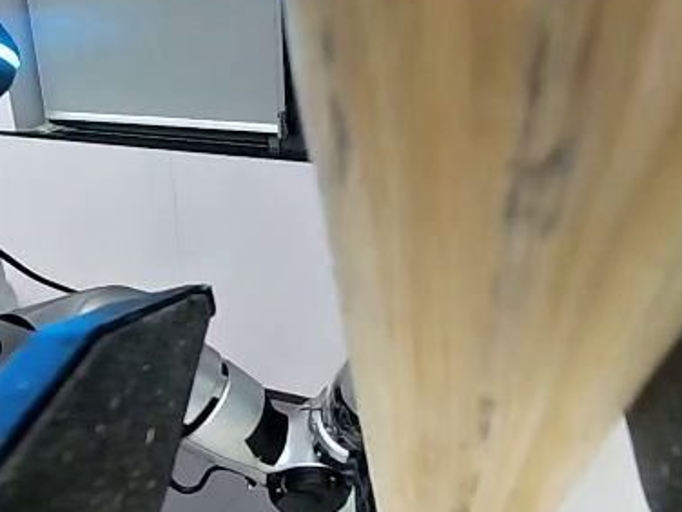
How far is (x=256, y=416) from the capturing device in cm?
43.8

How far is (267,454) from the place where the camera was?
1.469 feet

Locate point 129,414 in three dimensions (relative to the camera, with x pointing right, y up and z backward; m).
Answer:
(-0.028, -0.022, -0.080)

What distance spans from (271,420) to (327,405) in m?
0.05

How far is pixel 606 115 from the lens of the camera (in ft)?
0.19

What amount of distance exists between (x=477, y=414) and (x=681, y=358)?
0.03 m

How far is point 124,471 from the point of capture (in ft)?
0.26

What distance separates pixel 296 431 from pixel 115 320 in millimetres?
414

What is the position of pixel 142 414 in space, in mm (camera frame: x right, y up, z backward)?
(-28, -23, -83)

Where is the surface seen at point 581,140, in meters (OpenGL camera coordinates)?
(0.027, 0.013, -0.058)

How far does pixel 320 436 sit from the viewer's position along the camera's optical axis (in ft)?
1.51

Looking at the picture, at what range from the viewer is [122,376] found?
7.8 cm

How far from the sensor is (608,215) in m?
0.06

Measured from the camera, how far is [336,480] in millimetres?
456

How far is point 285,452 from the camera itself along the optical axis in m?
0.46

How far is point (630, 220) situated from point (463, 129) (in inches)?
0.86
